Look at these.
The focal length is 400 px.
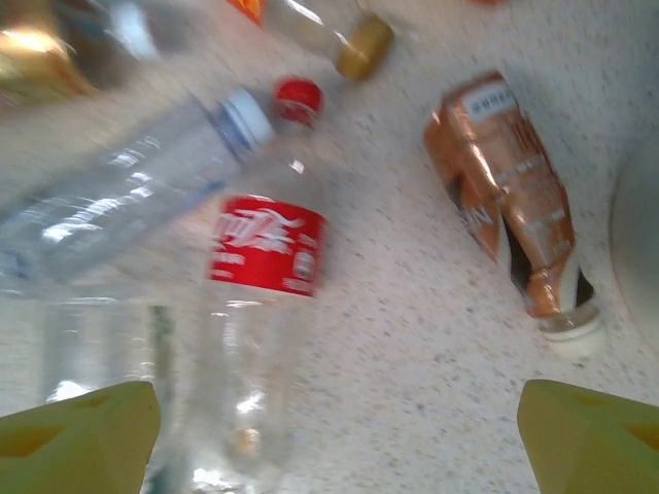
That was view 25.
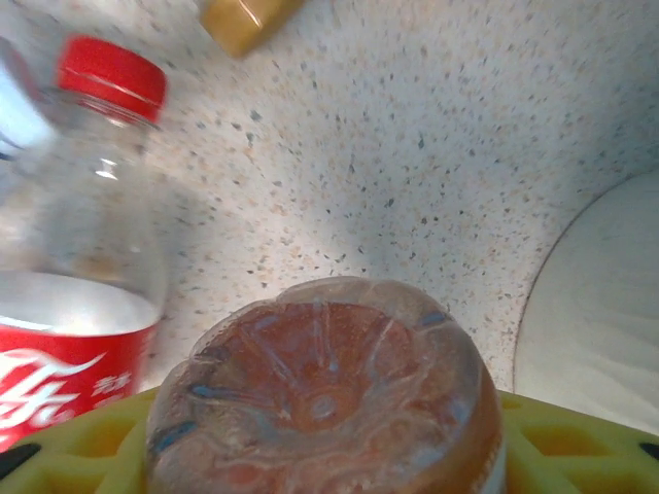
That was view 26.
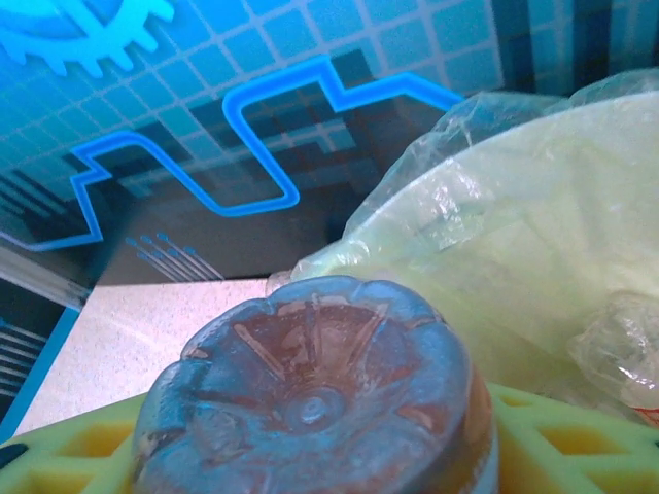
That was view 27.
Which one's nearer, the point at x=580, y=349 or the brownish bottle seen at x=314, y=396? the brownish bottle seen at x=314, y=396
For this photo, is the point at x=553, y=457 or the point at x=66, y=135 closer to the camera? the point at x=553, y=457
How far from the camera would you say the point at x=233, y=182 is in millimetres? 448 millimetres
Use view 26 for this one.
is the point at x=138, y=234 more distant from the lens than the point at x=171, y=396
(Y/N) Y
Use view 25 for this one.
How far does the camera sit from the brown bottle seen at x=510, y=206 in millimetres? 212 millimetres
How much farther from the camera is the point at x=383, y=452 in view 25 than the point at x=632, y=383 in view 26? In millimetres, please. 99 millimetres
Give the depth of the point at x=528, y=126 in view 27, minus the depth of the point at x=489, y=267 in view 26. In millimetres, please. -40 millimetres
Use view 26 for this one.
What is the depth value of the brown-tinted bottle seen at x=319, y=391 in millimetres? 67 millimetres
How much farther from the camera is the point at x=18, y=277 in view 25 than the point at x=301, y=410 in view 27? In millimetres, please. 171 millimetres
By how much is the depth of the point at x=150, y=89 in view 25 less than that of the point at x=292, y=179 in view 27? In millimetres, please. 137 millimetres
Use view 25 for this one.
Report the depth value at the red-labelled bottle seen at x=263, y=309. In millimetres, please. 261 millimetres
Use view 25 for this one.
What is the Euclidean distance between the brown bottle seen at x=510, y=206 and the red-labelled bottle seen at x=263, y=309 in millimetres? 159 millimetres
